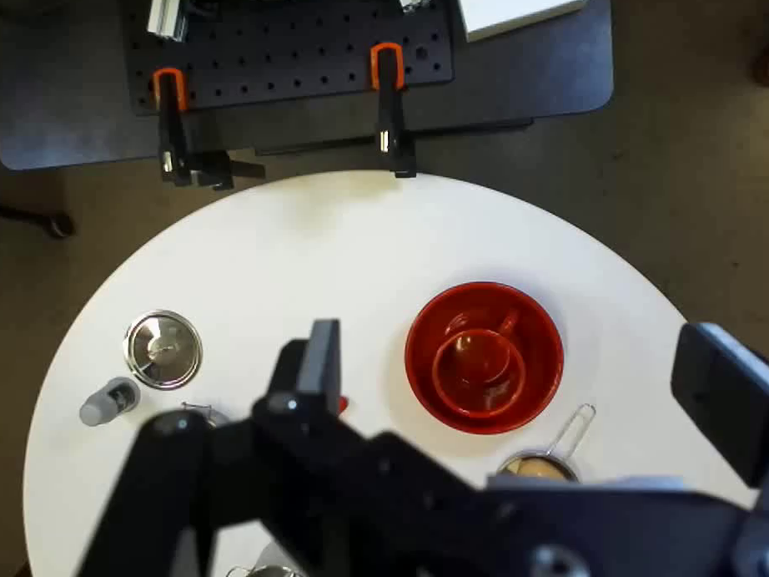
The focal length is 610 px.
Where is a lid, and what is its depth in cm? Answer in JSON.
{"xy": [163, 350], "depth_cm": 74.8}
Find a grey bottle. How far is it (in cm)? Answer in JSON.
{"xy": [110, 402], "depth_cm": 71.7}
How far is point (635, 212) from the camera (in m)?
1.367
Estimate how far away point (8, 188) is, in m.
1.616
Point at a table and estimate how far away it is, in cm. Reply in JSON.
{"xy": [255, 251], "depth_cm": 71.4}
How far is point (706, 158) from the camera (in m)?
1.337
